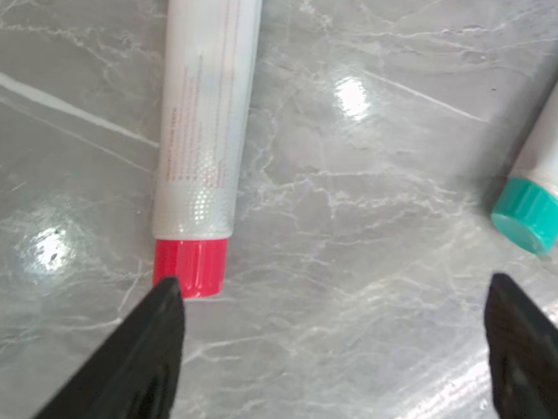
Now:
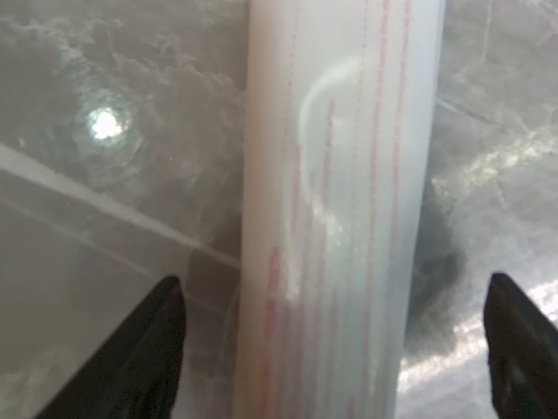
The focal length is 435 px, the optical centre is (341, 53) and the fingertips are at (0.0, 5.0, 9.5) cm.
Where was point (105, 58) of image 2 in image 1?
[95, 45]
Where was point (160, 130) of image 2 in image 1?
[121, 80]
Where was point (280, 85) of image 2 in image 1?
[178, 50]
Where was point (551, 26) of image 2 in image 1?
[320, 24]
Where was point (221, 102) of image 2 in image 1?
[154, 65]
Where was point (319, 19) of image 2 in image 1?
[200, 20]
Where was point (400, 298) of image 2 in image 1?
[237, 151]
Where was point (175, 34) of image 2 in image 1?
[131, 33]
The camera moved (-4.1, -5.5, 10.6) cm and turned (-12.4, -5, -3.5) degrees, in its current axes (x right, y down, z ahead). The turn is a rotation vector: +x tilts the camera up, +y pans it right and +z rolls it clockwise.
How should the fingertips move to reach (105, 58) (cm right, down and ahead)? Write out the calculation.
In image 1: (95, 45)
Lens distortion: small
Without the rotation = (95, 45) rotated by (12.4, 5, 3.5) degrees = (140, -62)
Disparity in y = -62 - 58 = -120 px
Pixels from centre = -62 - 53 = -115 px
Depth = (focal length * move down - pixels from centre * move ahead) / disparity = (435 * (-5.5) - (-115) * 10.6) / (-120) = (-2392.5 - (-1219)) / (-120) = -1173.5 / (-120) = 9.8 cm
Right of the camera = (x - centre x) * depth / focal length = (105 - 341) * 9.8 / 435 = -5.3 cm
Down from the camera = (y - centre y) * depth / focal length = (58 - 53) * 9.8 / 435 = 0.1 cm
Offset = (right, down, depth) - fingertips = (-5.3, 0.1, 9.8) - (0.0, 5.0, 9.5) = (-5.3, -4.9, 0.3) cm
Would closing now pinch that exact spot? no
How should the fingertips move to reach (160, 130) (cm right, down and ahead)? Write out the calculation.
In image 1: (121, 80)
Lens distortion: small
Without the rotation = (121, 80) rotated by (12.4, 5, 3.5) degrees = (166, -26)
Disparity in y = -26 - 130 = -156 px
Pixels from centre = -26 - 53 = -79 px
Depth = (focal length * move down - pixels from centre * move ahead) / disparity = (435 * (-5.5) - (-79) * 10.6) / (-156) = (-2392.5 - (-837.4)) / (-156) = -1555.1 / (-156) = 10.0 cm
Right of the camera = (x - centre x) * depth / focal length = (160 - 341) * 10.0 / 435 = -4.2 cm
Down from the camera = (y - centre y) * depth / focal length = (130 - 53) * 10.0 / 435 = 1.8 cm
Offset = (right, down, depth) - fingertips = (-4.2, 1.8, 10.0) - (0.0, 5.0, 9.5) = (-4.2, -3.2, 0.5) cm
Would closing now pinch that exact spot? no
